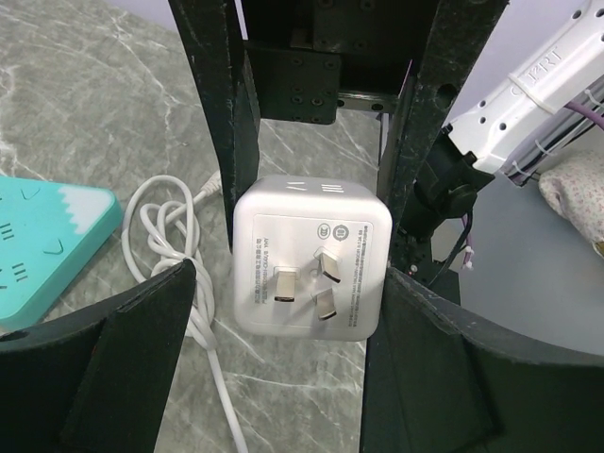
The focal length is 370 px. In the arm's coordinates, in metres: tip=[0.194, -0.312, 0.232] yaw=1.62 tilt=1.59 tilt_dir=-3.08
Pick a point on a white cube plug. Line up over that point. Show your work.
White cube plug: at (311, 226)
Where the gripper would land: (286, 272)
Error right in the image ≈ 0.001 m
Error up in the image ≈ 0.001 m
Image right, in the arm's axes = (cos(yaw), sin(yaw)) = (cos(1.62), sin(1.62)) = (-0.049, 0.999)
Image up, in the arm's axes = (-sin(yaw), cos(yaw)) = (-0.999, -0.049)
Move = error right · image right + error up · image up = 0.001 · (-0.049, 0.999) + 0.001 · (-0.999, -0.049) = (-0.001, 0.001) m
Target = tip + move = (0.194, -0.312) + (-0.001, 0.001) = (0.193, -0.311) m
Distance to move = √((-0.001)² + 0.001²) = 0.001 m
Lined up already (within 0.02 m)? 0.001 < 0.02, so yes
